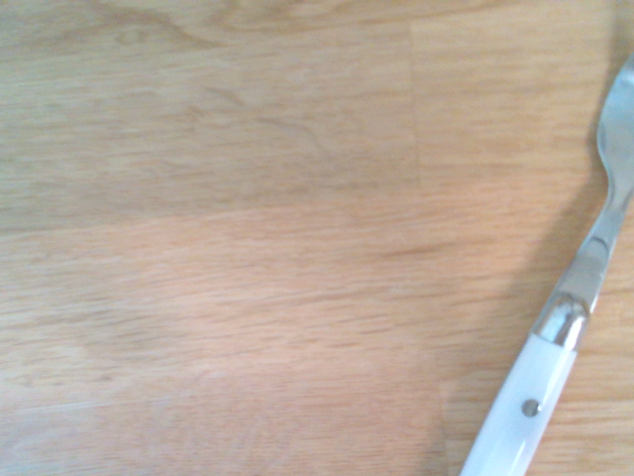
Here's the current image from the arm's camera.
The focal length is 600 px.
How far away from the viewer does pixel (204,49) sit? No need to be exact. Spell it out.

Eighteen centimetres.

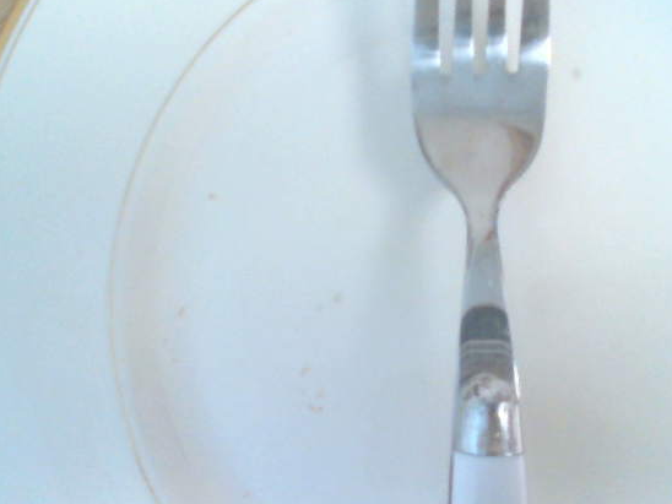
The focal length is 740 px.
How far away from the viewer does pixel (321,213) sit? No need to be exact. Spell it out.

Twenty centimetres.

